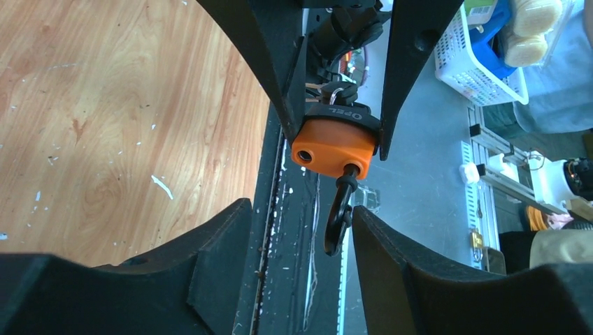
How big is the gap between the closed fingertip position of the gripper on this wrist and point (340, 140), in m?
0.041

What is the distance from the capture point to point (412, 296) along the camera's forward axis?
6.7cm

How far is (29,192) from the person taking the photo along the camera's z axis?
0.894ft

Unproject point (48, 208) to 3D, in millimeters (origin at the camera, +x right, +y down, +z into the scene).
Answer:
(-235, 35, 277)

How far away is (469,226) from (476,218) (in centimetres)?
3.8

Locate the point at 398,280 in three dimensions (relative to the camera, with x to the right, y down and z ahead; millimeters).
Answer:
(24, 28, 76)

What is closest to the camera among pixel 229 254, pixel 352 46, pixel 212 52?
pixel 229 254

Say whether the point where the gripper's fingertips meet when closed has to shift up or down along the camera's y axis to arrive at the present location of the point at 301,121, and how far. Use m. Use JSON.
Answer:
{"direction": "up", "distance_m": 0.046}

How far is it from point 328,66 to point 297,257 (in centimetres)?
32.0

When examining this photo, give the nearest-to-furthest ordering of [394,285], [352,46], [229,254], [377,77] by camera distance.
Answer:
[394,285] → [229,254] → [352,46] → [377,77]

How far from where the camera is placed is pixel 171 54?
0.380m

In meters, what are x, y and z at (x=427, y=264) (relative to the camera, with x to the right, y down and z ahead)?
(0.032, 0.024, 0.076)

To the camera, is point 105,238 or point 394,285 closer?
point 394,285

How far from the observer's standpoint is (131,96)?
0.342m

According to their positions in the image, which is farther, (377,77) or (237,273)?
(377,77)

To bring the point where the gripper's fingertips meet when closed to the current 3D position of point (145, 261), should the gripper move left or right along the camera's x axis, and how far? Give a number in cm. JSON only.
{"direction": "left", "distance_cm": 3.7}

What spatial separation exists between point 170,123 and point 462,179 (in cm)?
61.8

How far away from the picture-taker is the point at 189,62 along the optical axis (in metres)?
0.391

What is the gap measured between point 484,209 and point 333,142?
2.273ft

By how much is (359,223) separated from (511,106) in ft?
2.901

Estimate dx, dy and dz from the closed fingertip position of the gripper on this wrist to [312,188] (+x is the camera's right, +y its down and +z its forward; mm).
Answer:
(17, 7, 298)

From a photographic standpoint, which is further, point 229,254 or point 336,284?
point 336,284

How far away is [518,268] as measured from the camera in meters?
0.856

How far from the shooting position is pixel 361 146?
15.6cm

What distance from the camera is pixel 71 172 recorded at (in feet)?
0.963

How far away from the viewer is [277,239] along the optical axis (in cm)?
39.7

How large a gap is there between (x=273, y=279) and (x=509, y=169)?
75.7 cm
